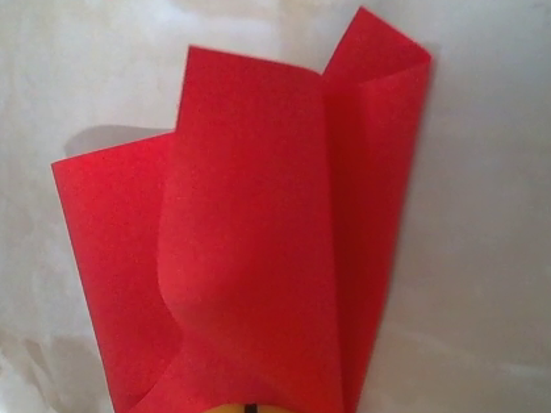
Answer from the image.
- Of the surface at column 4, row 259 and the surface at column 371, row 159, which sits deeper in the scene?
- The surface at column 4, row 259.
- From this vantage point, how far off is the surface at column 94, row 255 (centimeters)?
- 11.7 cm.
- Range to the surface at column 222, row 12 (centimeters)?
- 8.3 cm.
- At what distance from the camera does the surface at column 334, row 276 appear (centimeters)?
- 7.8 cm.
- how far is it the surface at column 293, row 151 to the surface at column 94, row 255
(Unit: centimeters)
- 6.4 cm.
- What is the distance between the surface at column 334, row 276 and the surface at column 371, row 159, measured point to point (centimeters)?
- 1.9 cm.
